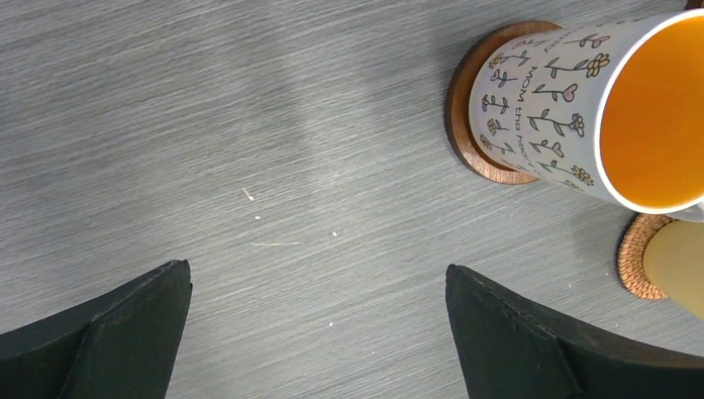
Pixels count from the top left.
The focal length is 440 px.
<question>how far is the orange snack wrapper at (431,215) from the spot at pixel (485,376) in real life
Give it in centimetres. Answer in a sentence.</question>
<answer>I'd need a view that shows the orange snack wrapper, and this one doesn't.</answer>
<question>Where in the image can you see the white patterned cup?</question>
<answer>(552,94)</answer>
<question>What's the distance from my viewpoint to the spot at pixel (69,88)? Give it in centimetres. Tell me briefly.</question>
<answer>24.9 cm, roughly.</answer>
